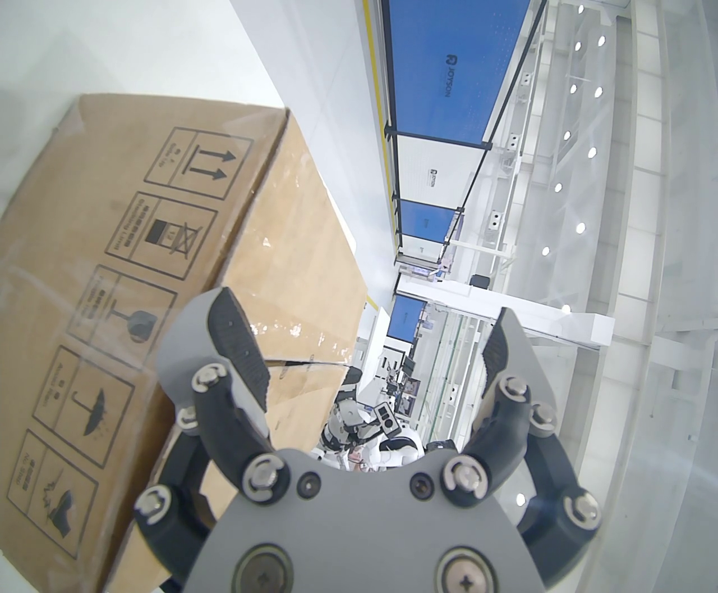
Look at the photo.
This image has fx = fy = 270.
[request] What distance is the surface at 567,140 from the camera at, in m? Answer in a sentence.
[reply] The distance between the lens and the surface at 567,140 is 5.33m.
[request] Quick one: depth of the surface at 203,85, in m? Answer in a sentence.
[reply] The camera sees the surface at 203,85 at a depth of 0.23m.
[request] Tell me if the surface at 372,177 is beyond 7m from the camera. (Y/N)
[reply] N
